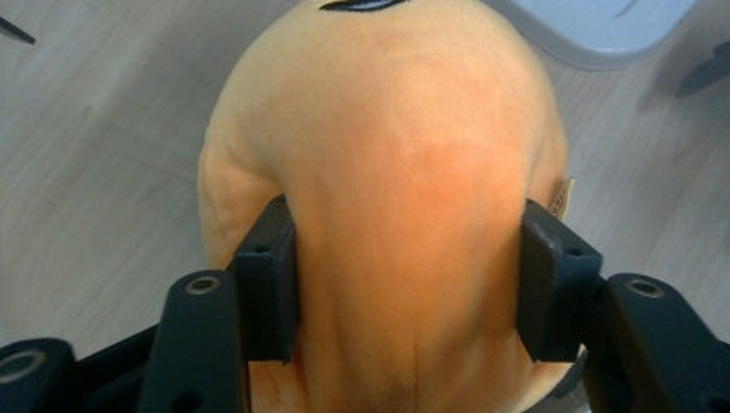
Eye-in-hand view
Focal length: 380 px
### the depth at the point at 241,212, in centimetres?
Approximately 10.9cm.

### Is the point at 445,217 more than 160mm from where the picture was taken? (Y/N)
N.

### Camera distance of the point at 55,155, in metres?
Approximately 0.203m.

